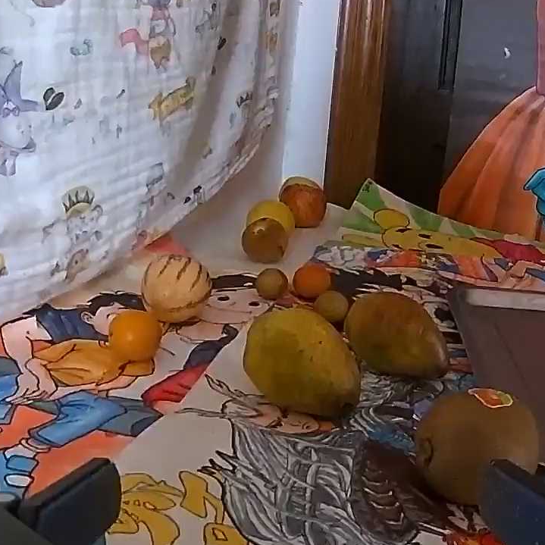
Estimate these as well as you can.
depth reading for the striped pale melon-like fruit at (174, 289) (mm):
392
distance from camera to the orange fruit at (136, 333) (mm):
341
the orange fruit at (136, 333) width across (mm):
34
